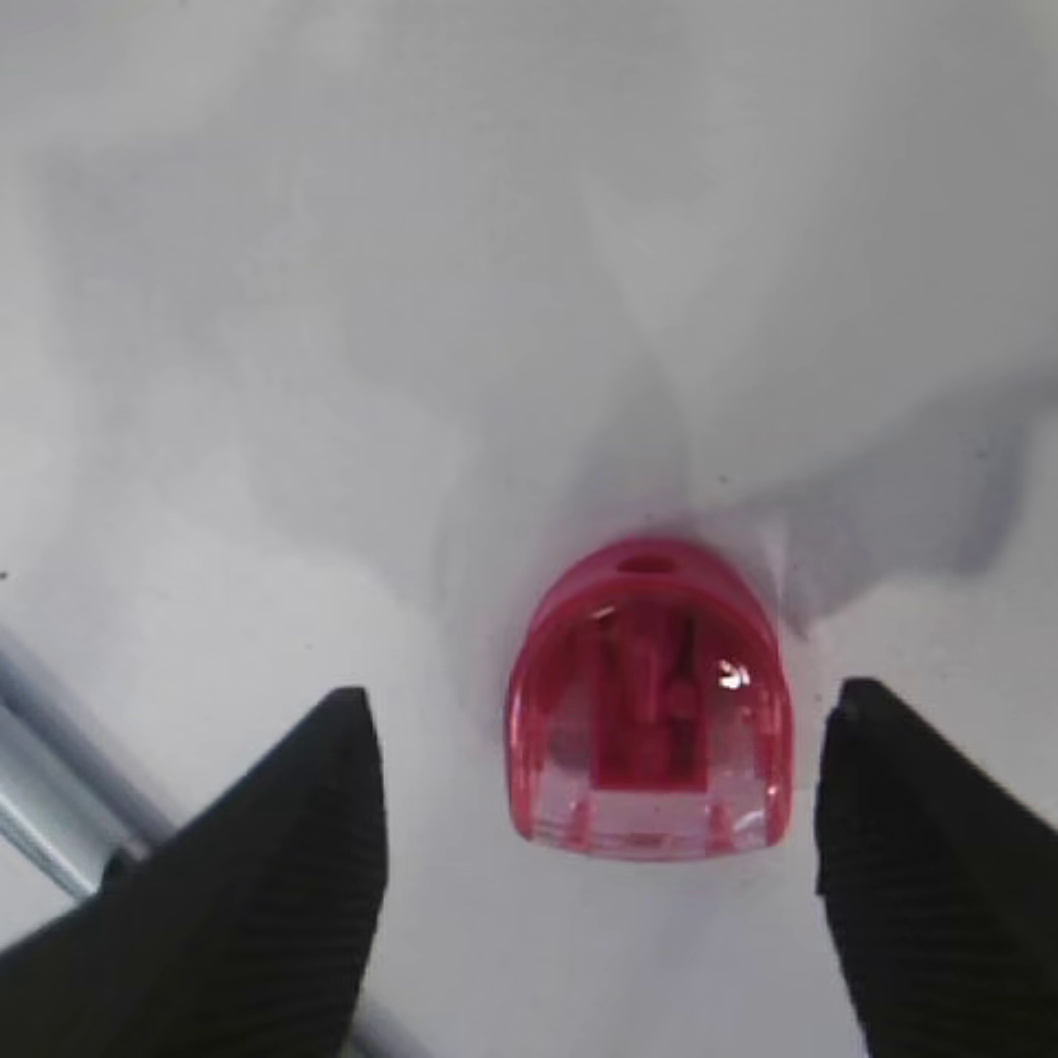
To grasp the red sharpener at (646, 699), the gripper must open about 3.6 centimetres.
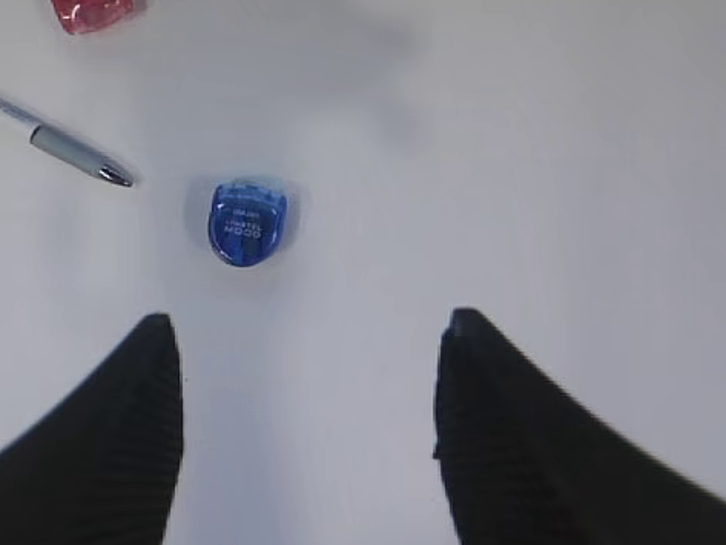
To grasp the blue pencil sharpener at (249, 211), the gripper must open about 3.6 centimetres.
